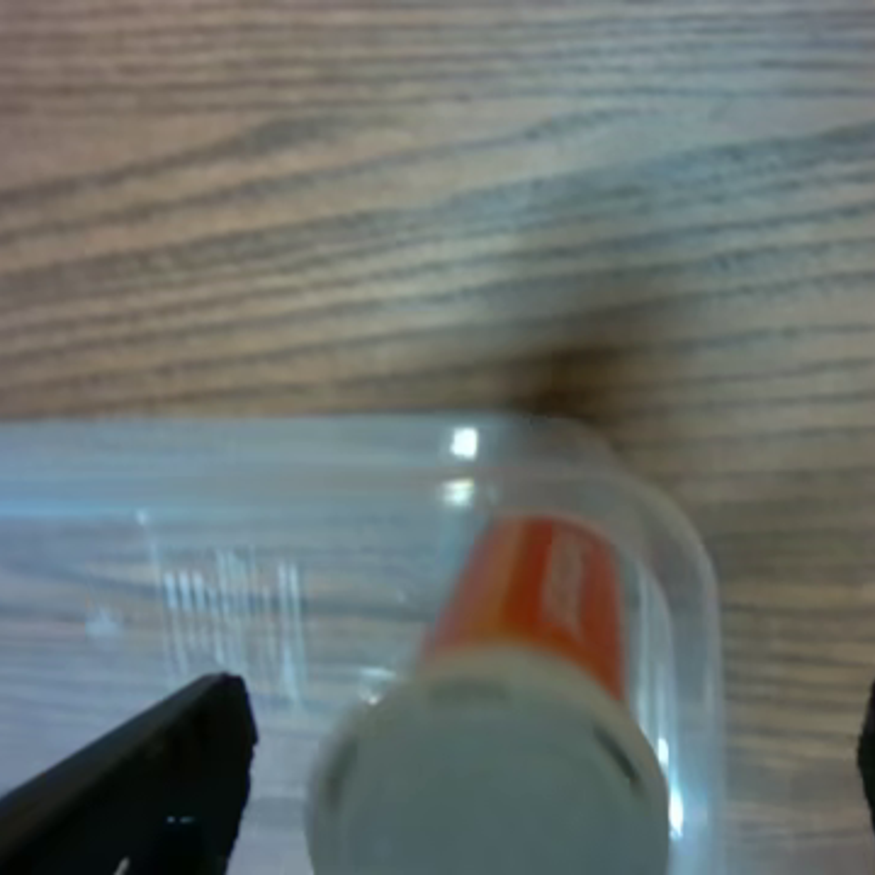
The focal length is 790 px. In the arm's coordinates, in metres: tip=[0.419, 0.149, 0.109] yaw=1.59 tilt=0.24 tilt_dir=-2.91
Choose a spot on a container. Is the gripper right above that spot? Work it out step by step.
Container: at (30, 569)
Going straight down, the gripper lands at: (569, 483)
Error right in the image: about -0.155 m
Error up in the image: about -0.030 m
Image right, in the arm's axes = (cos(yaw), sin(yaw)) = (cos(1.59), sin(1.59)) = (-0.019, 1.000)
Image up, in the arm's axes = (-sin(yaw), cos(yaw)) = (-1.000, -0.019)
Move = error right * image right + error up * image up = -0.155 * (-0.019, 1.000) + (-0.030) * (-1.000, -0.019) = (0.033, -0.154) m
Target = tip + move = (0.419, 0.149) + (0.033, -0.154) = (0.452, -0.005) m
Length of the move = sqrt(0.033^2 + (-0.154)^2) = 0.157 m
Lined up (within 0.02 m)? 0.157 >= 0.02, so no
